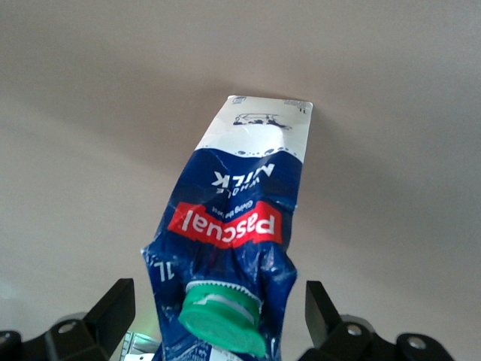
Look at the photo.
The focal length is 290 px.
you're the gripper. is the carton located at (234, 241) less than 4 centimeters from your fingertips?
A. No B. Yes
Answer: A
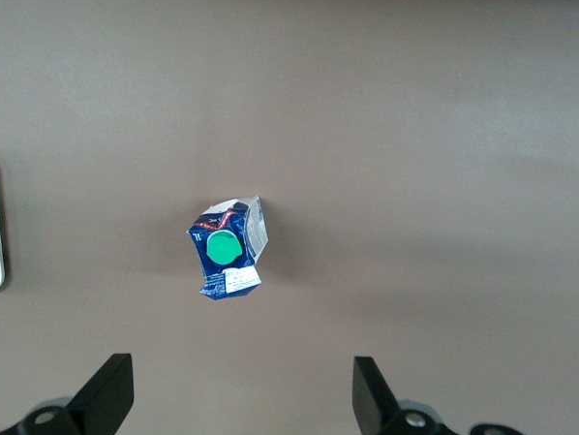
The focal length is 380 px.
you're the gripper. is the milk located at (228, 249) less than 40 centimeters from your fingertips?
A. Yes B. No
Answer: A
